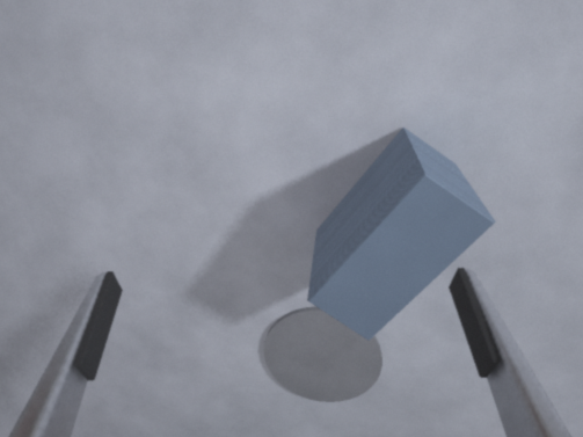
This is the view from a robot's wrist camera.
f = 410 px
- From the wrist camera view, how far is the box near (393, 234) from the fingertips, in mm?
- About 93mm.
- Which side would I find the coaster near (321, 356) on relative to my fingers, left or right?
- Right.
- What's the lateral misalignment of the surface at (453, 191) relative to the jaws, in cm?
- Right by 7.2cm.
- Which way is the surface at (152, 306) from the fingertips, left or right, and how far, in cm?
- Left by 9.7cm.
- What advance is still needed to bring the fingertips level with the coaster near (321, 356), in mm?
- About 70mm.
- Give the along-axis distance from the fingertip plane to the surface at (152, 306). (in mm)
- About 101mm.
